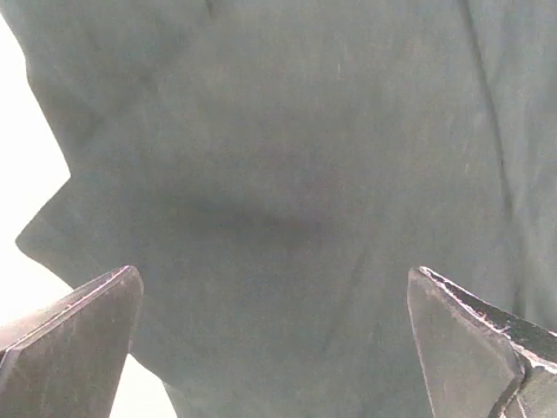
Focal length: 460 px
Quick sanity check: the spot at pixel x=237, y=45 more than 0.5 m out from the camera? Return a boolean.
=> false
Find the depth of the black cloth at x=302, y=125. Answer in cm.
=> ~19.9 cm
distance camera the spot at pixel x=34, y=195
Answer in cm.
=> ~19.2 cm
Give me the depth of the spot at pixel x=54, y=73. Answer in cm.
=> ~18.3 cm
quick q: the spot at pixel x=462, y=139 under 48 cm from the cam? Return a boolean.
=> true
